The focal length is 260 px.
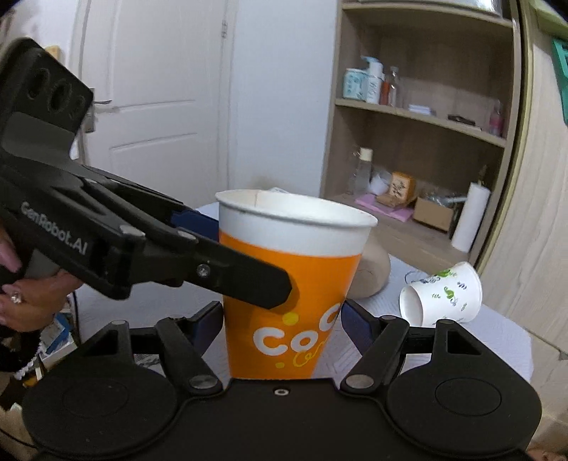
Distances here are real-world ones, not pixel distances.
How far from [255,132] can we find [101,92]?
83.7 cm

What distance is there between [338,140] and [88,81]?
1.066 meters

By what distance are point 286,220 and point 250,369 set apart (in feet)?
0.277

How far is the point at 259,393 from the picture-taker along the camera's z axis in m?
0.054

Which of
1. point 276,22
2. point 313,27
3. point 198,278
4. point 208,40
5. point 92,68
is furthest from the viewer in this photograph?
point 208,40

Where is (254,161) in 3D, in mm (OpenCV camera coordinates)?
(-148, -478, 1438)

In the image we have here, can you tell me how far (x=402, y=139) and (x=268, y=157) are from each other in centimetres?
75.7

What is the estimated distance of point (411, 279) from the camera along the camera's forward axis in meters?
0.333

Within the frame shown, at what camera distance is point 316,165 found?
3.858 feet

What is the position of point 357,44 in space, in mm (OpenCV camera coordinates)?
(232, -606, 599)

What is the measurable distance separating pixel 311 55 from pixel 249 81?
421mm

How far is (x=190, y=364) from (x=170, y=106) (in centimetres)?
137.6

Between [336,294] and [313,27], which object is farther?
[313,27]

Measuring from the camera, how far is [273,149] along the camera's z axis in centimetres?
131.1

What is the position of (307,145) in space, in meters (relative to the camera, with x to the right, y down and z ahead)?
(0.126, -0.466, 1.169)

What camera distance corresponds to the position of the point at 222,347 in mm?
229

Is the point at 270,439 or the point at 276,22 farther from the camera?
the point at 276,22

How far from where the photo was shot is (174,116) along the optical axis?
3.782 feet

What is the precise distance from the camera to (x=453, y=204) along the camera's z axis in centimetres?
67.8

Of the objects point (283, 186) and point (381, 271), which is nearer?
point (381, 271)

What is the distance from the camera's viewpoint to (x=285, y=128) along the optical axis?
1.212 meters

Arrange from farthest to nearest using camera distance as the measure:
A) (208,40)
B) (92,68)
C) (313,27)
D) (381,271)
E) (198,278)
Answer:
1. (208,40)
2. (313,27)
3. (92,68)
4. (381,271)
5. (198,278)

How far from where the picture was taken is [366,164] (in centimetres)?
79.7
